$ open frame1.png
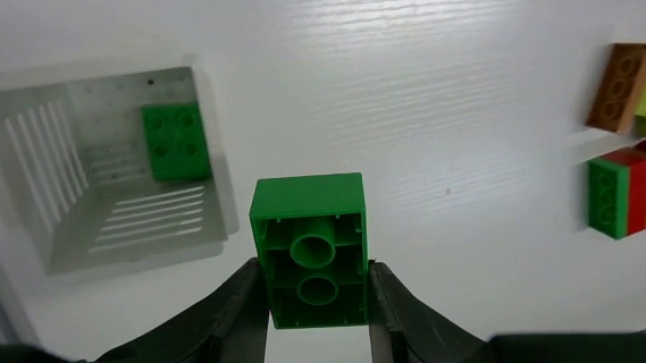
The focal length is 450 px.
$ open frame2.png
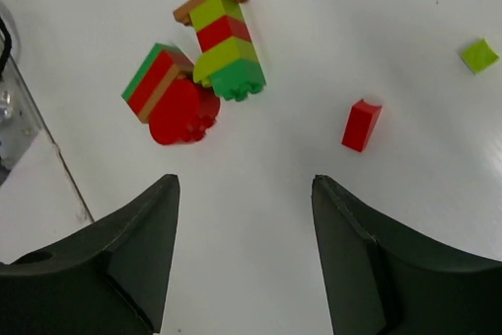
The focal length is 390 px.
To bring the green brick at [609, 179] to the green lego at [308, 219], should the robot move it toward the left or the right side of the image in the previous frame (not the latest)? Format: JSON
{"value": "left"}
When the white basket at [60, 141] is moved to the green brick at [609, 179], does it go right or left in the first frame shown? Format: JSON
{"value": "right"}
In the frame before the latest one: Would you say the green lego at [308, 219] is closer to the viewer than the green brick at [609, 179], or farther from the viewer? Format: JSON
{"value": "closer"}
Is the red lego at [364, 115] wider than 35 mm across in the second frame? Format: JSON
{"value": false}
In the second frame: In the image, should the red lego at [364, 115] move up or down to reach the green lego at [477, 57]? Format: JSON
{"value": "up"}
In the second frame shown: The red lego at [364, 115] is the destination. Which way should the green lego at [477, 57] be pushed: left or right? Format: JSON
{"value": "left"}
